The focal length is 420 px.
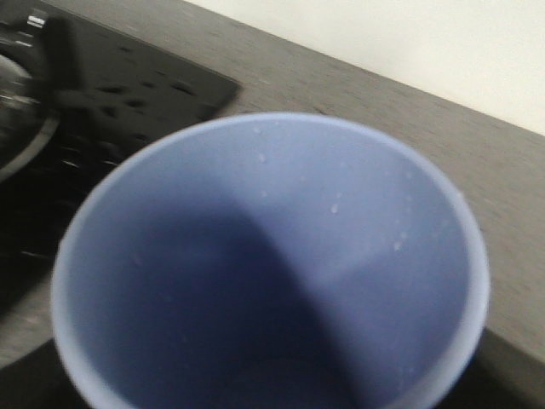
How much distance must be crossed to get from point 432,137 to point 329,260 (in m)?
0.26

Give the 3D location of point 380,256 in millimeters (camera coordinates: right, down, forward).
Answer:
(27, 16, 108)

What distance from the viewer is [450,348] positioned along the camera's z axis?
68mm

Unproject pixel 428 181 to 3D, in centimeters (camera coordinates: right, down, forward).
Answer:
(3.2, -0.3, 8.8)

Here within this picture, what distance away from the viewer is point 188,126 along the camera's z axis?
11.85 inches

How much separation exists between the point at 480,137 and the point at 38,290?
13.57 inches

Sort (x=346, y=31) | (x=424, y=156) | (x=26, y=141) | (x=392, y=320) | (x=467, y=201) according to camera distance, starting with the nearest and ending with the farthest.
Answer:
1. (x=392, y=320)
2. (x=26, y=141)
3. (x=467, y=201)
4. (x=424, y=156)
5. (x=346, y=31)

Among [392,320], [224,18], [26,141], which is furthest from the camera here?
[224,18]

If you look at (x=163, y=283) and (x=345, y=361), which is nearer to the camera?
(x=163, y=283)

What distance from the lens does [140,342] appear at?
0.314ft

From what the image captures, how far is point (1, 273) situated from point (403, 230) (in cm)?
19.7

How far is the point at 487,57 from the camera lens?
353mm

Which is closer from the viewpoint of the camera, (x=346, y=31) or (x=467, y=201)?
(x=467, y=201)

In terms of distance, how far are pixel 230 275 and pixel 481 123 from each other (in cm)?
32.8

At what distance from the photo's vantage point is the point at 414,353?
9.4 centimetres

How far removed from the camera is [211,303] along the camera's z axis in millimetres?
127

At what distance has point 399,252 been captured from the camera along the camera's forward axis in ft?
0.33

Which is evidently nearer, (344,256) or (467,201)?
(344,256)

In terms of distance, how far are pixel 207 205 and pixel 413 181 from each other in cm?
5.2

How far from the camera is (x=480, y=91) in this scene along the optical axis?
37.3 centimetres

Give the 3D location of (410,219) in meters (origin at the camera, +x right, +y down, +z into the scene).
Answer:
(0.031, 0.005, 0.095)

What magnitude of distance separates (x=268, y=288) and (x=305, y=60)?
0.31 metres

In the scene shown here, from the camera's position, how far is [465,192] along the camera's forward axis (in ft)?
1.03
